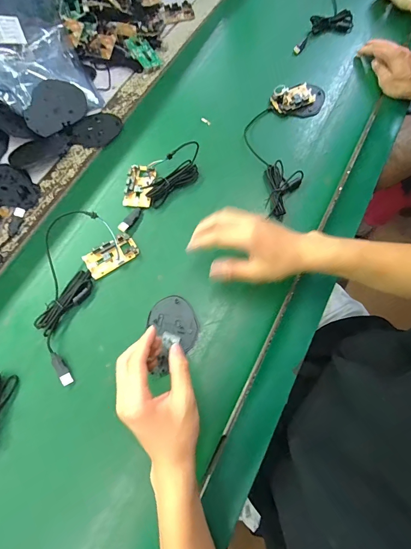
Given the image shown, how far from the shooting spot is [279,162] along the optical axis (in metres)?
0.53

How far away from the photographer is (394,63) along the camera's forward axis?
59.3 centimetres

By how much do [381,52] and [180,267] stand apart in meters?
0.61

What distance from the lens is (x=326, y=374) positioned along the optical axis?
0.45 metres

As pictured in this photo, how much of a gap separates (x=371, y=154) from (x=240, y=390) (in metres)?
0.46

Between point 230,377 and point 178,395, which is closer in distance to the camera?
point 178,395

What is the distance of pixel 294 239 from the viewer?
1.330ft

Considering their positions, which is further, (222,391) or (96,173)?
(96,173)

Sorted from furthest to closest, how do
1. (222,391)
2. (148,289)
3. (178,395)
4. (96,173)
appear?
1. (96,173)
2. (148,289)
3. (222,391)
4. (178,395)

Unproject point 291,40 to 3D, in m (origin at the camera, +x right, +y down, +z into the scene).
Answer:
(0.194, -0.524, 0.680)

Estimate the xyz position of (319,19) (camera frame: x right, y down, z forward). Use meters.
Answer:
(0.258, -0.576, 0.683)

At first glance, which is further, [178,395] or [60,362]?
[60,362]

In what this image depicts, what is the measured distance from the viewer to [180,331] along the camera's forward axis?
0.46 metres

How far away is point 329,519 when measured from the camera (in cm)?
27.5

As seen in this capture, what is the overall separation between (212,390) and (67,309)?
0.787 feet

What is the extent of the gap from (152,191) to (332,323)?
40.2 centimetres

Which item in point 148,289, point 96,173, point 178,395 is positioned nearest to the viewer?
point 178,395

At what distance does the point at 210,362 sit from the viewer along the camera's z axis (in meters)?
0.45

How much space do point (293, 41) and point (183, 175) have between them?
453 mm

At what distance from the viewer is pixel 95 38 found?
2.096 ft

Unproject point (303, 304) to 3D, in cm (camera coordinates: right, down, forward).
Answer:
(14.9, 4.6, 46.5)

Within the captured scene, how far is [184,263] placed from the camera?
49.9cm

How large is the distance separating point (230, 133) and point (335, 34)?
15.17 inches
